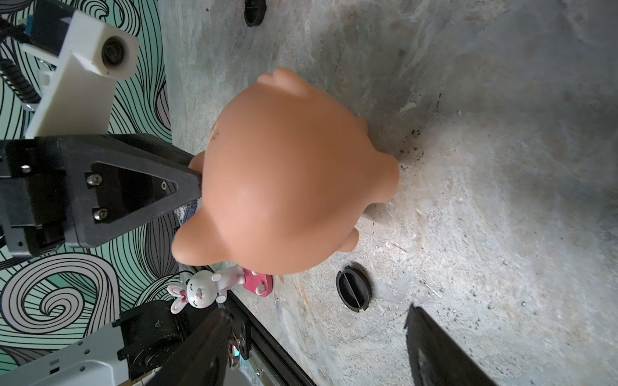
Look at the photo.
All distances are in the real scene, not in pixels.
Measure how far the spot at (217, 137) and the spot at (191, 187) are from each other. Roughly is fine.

6 cm

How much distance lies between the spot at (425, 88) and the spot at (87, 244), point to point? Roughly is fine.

23 cm

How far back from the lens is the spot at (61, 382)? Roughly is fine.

31 cm

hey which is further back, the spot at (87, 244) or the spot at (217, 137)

The spot at (87, 244)

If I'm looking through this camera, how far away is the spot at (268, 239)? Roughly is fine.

12 cm

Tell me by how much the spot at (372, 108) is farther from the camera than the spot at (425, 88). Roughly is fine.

3 cm

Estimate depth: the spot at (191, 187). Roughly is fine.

17 cm

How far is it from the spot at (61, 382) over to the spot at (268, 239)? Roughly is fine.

39 cm

